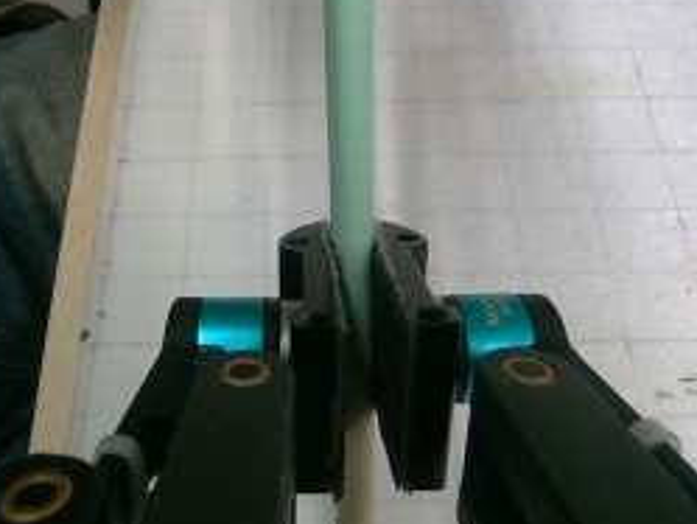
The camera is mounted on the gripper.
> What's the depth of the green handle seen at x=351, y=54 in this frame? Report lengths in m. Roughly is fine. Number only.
0.09
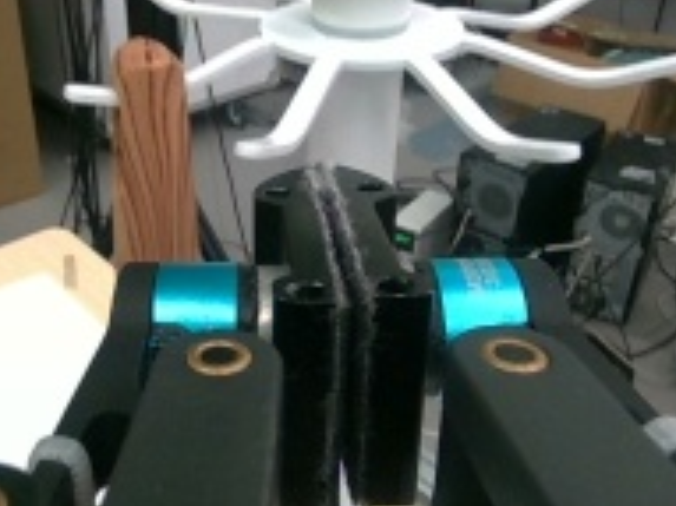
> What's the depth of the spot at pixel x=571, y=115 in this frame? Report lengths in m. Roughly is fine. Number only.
1.92
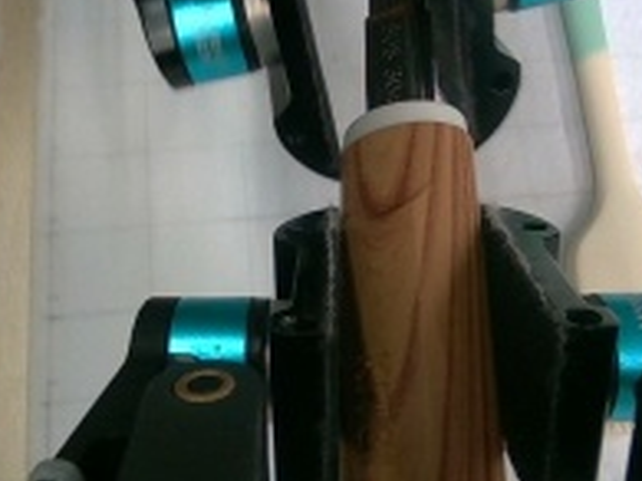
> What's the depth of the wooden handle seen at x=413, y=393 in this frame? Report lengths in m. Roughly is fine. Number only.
0.07
